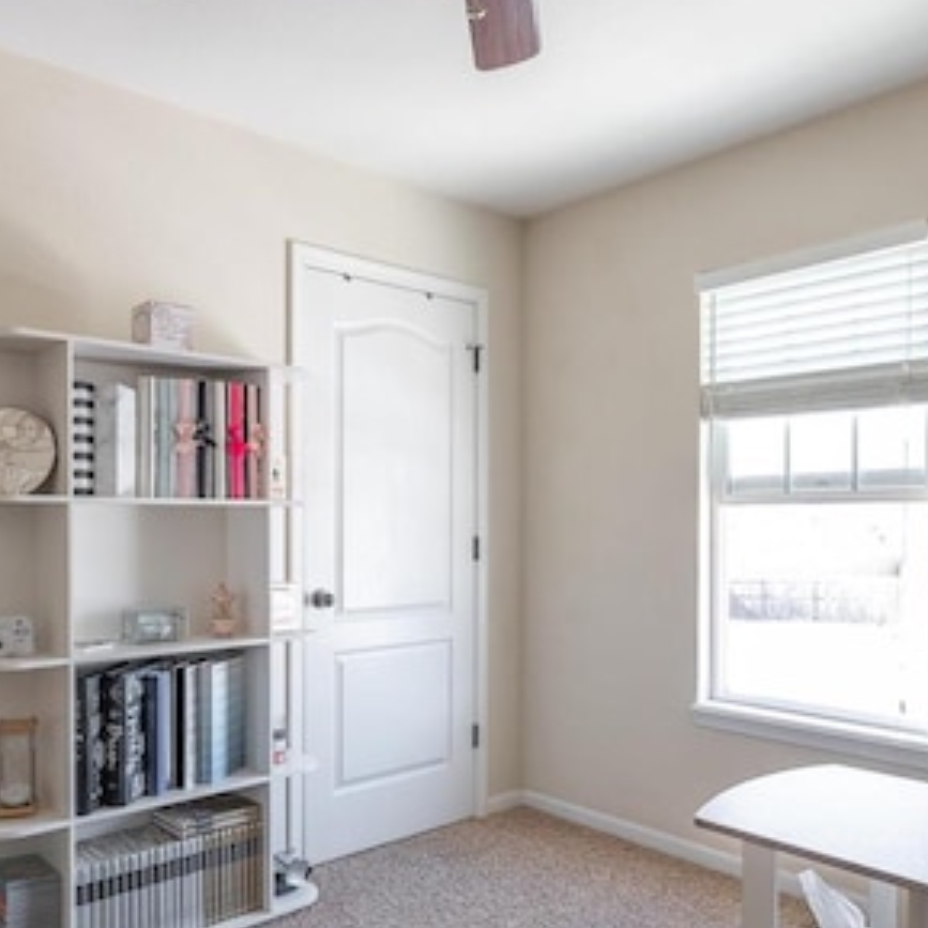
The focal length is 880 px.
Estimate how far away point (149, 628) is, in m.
2.59
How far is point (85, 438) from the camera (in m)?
2.35
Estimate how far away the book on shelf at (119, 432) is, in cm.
238.1
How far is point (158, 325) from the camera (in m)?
2.51
